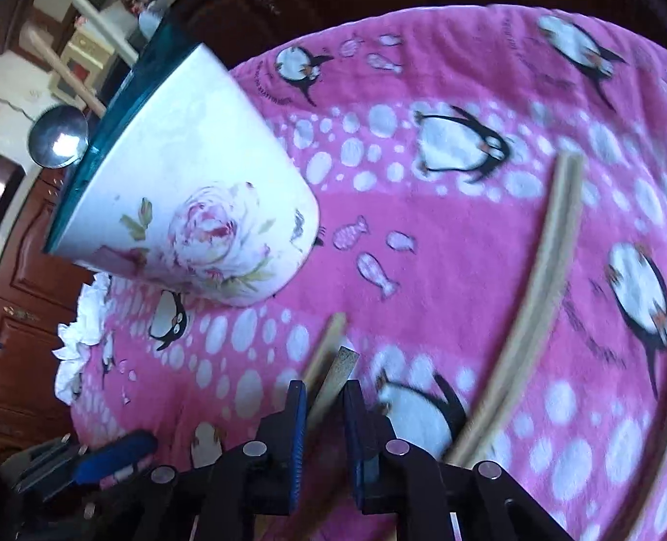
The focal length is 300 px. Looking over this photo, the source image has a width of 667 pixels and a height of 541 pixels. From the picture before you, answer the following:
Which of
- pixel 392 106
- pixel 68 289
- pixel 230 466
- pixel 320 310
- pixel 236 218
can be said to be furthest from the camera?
pixel 68 289

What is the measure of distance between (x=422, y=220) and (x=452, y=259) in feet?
0.082

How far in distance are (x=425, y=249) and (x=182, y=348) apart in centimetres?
16.0

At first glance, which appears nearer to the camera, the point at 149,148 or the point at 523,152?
the point at 149,148

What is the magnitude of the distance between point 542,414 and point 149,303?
27.3cm

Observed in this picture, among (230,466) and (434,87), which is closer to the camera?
(230,466)

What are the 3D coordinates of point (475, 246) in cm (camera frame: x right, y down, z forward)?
(6.0, -1.2, 11.8)

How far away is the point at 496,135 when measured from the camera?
131 mm

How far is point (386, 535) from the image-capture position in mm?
79

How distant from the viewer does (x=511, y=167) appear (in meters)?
0.123

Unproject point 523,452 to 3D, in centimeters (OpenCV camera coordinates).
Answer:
(6.8, 6.0, 7.5)

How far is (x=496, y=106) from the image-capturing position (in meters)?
0.131

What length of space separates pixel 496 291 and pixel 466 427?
0.053 m

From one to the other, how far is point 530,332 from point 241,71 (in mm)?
288

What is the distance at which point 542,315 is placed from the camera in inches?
3.59

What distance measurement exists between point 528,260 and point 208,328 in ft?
0.580

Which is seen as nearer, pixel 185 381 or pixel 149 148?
pixel 149 148

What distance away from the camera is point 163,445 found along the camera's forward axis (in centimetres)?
15.0

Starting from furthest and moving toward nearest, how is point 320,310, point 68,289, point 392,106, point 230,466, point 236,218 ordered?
point 68,289 > point 392,106 > point 320,310 > point 236,218 > point 230,466

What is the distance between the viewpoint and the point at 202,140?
89mm

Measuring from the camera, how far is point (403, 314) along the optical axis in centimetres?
12.1

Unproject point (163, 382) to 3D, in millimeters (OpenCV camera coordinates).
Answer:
(-118, 75, 173)

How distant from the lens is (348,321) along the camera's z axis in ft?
0.429
